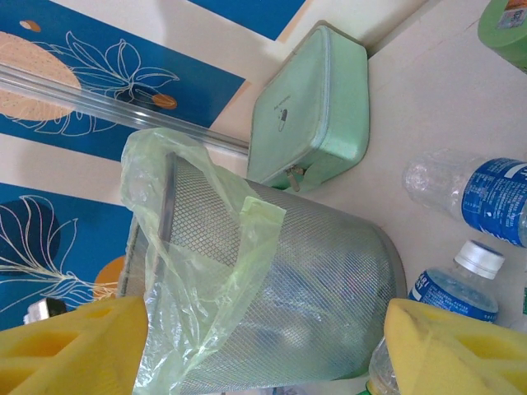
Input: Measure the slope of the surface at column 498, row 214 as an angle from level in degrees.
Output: 25°
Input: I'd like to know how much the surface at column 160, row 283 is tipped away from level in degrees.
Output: 79°
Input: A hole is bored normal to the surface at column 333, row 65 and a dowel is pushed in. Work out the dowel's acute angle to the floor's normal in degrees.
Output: 88°
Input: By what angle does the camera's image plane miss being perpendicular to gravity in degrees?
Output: 66°
